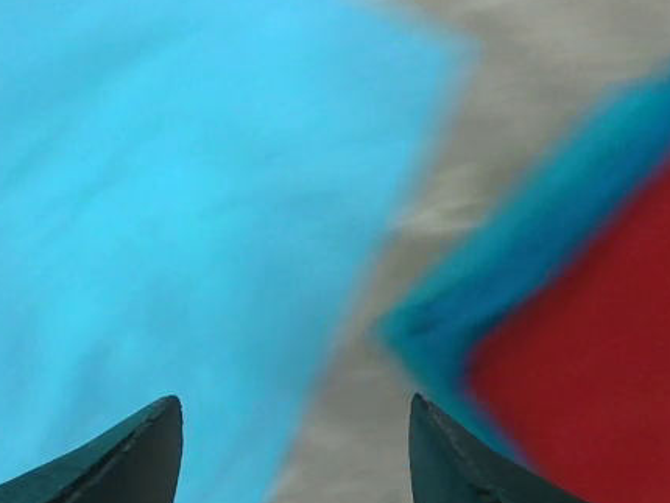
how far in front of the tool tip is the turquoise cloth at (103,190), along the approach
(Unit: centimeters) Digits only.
10.5
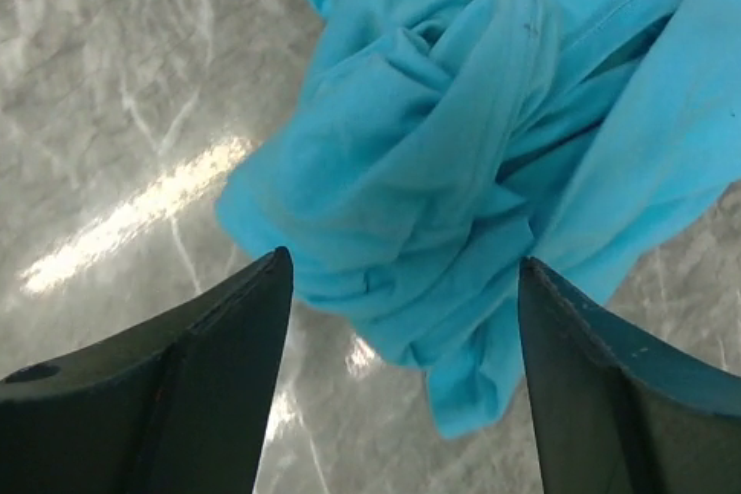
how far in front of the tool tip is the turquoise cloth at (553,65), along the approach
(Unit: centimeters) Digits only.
8.6
